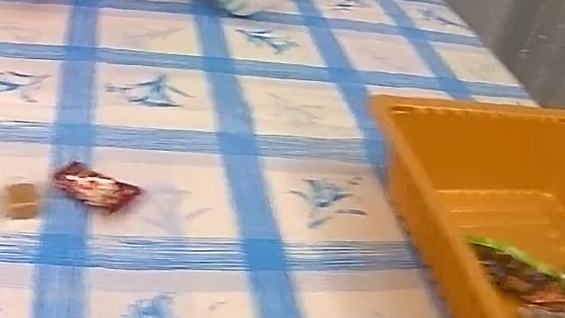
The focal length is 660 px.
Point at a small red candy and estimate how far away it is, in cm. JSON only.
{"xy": [84, 184], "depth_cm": 40.1}
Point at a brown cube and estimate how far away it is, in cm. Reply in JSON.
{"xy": [20, 200], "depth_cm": 38.4}
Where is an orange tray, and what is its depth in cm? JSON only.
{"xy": [538, 180], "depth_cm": 50.8}
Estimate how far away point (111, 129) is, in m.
0.466
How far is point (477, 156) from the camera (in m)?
0.483
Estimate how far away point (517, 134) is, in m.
0.485
